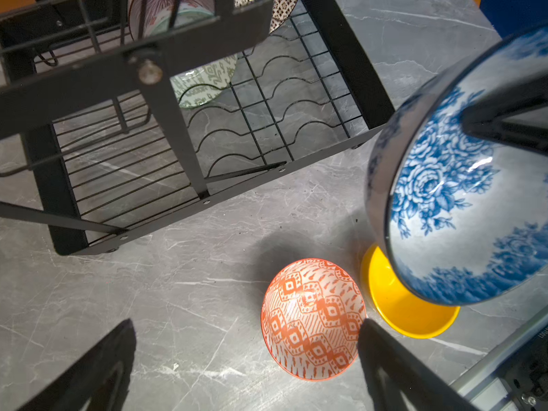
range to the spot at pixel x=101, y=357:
6.6 cm
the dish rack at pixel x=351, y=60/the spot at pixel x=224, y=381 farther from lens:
The dish rack at pixel x=351, y=60
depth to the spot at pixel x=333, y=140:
35.6 cm
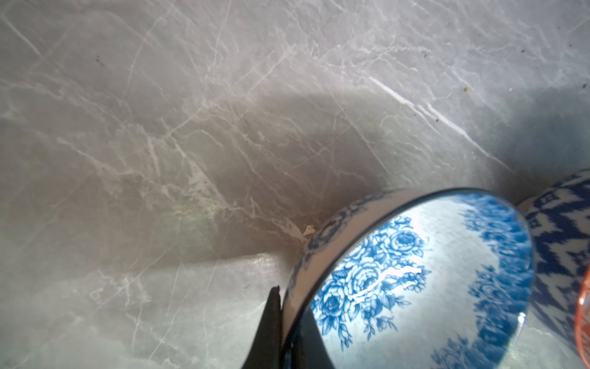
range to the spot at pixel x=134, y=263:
11.8 cm
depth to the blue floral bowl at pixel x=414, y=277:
12.1 cm
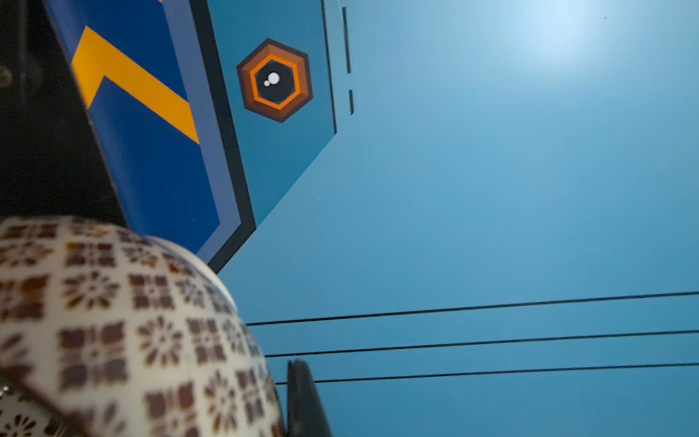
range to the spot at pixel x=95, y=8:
18.2 cm
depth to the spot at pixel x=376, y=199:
27.0 cm
